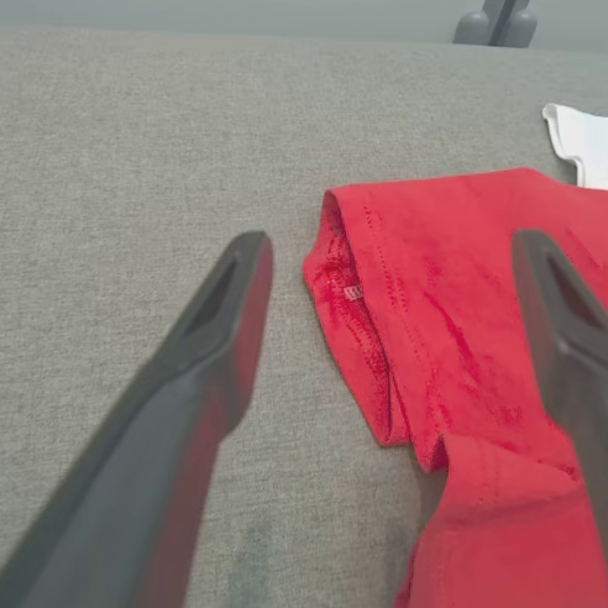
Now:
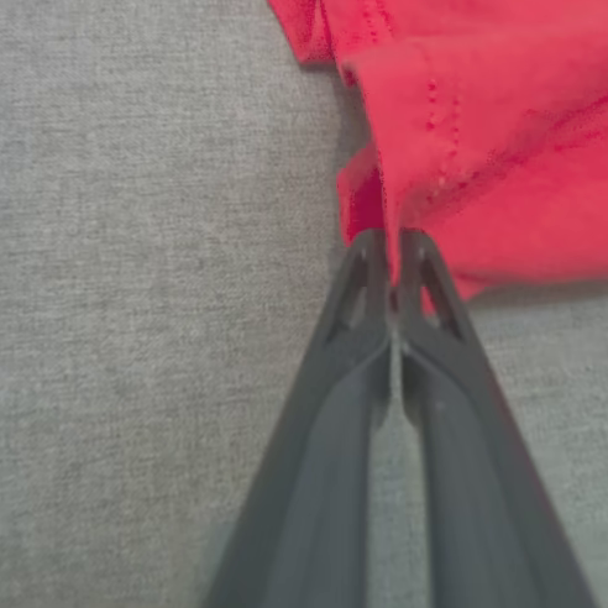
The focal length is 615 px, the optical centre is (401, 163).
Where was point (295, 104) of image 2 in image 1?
[374, 479]
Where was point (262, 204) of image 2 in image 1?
[357, 571]
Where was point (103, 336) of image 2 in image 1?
out of view
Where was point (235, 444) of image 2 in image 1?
out of view
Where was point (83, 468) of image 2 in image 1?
out of view
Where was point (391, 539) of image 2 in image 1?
out of view
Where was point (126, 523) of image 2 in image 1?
out of view
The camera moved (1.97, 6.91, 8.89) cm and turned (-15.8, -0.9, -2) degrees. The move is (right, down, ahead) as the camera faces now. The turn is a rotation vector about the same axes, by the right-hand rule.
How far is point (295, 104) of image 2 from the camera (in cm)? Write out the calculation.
Same point in image 1: (374, 479)
Lens distortion: small
Without the rotation = (374, 479) rotated by (15.8, 0.9, 2) degrees = (379, 286)
Shift in y = 286 - 104 = 182 px
Pixels from centre = 286 - 163 = 123 px
Depth = (focal length × move down - pixels from centre × move ahead) / shift = (615 × 6.91 - 123 × 8.89) / 182 = (4249.65 - 1093.47) / 182 = 3156.18 / 182 = 17.3 cm
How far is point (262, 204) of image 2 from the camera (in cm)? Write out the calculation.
Same point in image 1: (357, 571)
Lens distortion: small
Without the rotation = (357, 571) rotated by (15.8, 0.9, 2) degrees = (362, 358)
Shift in y = 358 - 204 = 154 px
Pixels from centre = 358 - 163 = 195 px
Depth = (focal length × move down - pixels from centre × move ahead) / shift = (615 × 6.91 - 195 × 8.89) / 154 = (4249.65 - 1733.55) / 154 = 2516.1 / 154 = 16.3 cm
